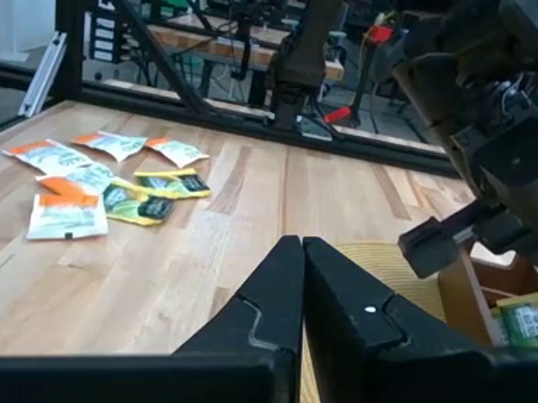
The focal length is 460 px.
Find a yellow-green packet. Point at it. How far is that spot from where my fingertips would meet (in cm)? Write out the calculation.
Where the fingertips would meet: pixel (311, 261), depth ~ 10.9 cm
Yellow-green packet: pixel (174, 185), depth ~ 53.1 cm
Ahead = object depth - fingertip depth = 53.1 - 10.9 = 42.2 cm
Right of the fingertips ~ -11.9 cm
Down from the fingertips ~ -1.7 cm
Distance = sqrt(ahead**2 + right**2 + down**2) = sqrt(42.2**2 + (-11.9)**2 + (-1.7)**2) = 43.9 cm
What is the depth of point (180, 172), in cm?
56.4
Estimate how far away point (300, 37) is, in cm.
66.3
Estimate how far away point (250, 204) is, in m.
0.53
